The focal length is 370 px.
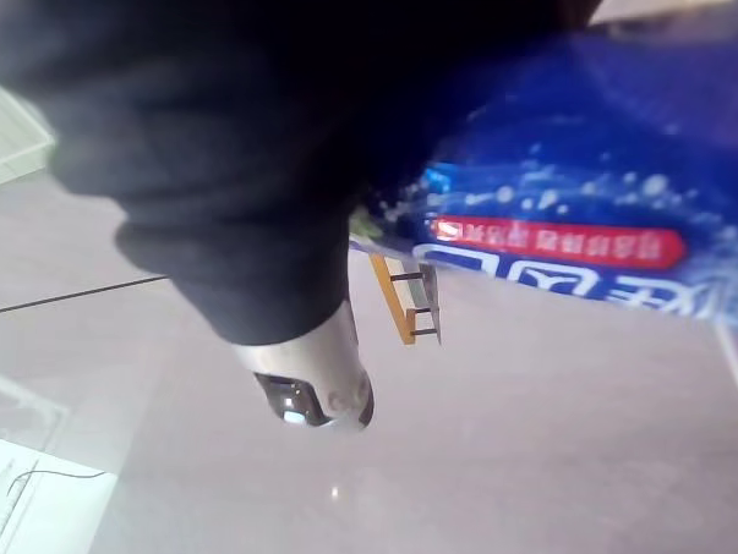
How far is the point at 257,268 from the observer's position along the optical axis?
7.0 cm

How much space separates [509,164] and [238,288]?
5.5cm

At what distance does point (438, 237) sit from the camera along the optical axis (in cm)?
7.8

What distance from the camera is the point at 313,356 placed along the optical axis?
0.292 ft

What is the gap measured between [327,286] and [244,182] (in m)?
0.031

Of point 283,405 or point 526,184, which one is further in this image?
point 283,405

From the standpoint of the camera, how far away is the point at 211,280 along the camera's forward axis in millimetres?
70

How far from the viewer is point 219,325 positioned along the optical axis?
8.2cm

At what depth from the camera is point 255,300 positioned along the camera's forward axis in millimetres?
75

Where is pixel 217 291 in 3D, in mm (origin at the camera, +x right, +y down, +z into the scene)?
(-30, 3, 73)

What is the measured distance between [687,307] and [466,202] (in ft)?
0.135

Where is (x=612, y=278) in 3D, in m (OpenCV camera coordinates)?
(0.042, 0.000, 0.066)

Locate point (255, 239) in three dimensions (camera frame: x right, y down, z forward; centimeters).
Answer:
(-2.0, -0.7, 6.6)

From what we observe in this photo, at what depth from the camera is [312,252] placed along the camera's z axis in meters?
0.073

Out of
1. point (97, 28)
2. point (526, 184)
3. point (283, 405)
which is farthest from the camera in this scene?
point (283, 405)

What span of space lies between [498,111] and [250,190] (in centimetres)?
4.4

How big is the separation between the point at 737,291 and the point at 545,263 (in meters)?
0.028

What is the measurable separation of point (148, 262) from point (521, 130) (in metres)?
0.071

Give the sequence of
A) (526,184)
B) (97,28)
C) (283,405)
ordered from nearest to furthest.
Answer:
(97,28) < (526,184) < (283,405)

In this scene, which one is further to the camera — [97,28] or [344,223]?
[344,223]

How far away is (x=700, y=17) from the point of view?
0.052 metres

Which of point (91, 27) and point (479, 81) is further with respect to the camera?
point (479, 81)

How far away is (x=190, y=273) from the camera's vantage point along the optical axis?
0.069 meters
